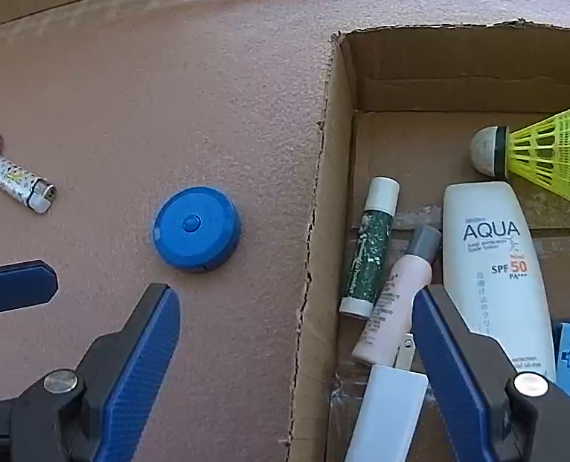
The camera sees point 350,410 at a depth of 201mm.
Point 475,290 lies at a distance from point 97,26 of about 396mm.
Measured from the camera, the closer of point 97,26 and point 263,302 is point 263,302.
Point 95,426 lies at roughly 71mm from the camera.
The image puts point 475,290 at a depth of 186mm.
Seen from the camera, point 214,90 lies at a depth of 310mm.
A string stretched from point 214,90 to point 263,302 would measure 158mm.
